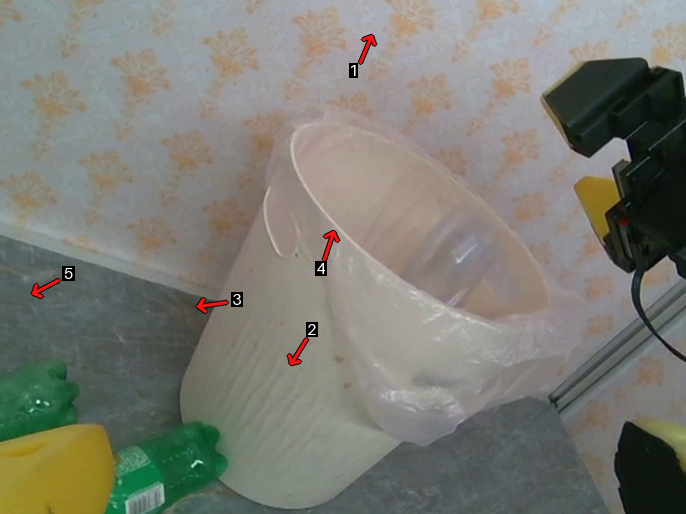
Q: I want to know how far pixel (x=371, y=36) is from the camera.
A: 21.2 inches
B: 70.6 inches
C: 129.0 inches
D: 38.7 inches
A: A
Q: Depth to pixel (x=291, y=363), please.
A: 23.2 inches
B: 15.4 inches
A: B
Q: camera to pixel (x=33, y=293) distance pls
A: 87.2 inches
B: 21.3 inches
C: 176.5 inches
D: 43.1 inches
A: B
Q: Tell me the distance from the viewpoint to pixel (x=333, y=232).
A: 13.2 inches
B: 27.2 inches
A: A
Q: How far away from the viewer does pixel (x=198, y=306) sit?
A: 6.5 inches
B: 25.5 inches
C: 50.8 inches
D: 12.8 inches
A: B
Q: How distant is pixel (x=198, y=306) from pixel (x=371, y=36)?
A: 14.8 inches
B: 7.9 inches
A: A
